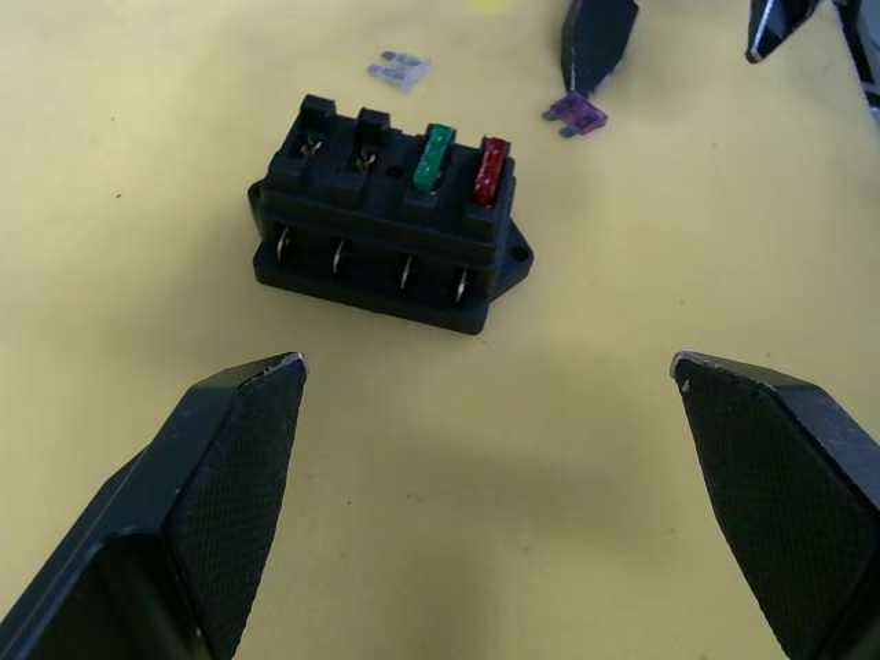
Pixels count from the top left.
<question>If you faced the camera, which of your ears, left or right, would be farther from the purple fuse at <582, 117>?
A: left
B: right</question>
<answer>B: right</answer>
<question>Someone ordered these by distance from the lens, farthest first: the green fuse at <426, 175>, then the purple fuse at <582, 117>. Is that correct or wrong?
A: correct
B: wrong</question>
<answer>B: wrong</answer>
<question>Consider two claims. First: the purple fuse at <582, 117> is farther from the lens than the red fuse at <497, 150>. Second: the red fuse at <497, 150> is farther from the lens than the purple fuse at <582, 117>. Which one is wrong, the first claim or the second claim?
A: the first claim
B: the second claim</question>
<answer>B: the second claim</answer>
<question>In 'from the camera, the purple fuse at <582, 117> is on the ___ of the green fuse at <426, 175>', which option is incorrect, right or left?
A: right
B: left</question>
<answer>B: left</answer>
